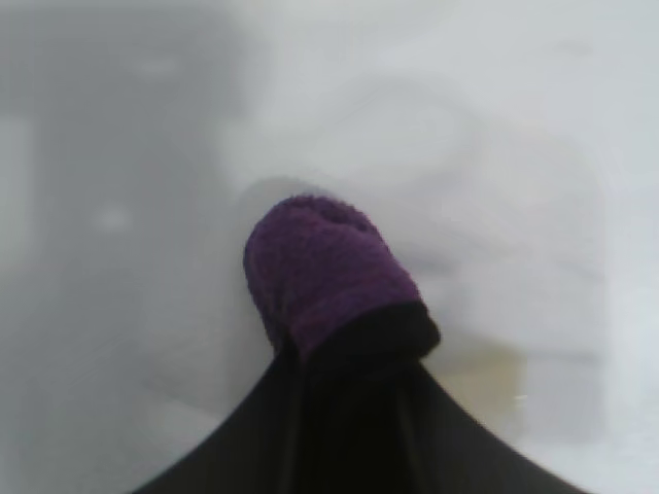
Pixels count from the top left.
| distance from camera to the surface at <77, 431> | 5.4 inches |
| depth at the surface at <186, 204> | 5.3 inches |
| range the surface at <186, 204> to the surface at <91, 228> | 1.0 inches |
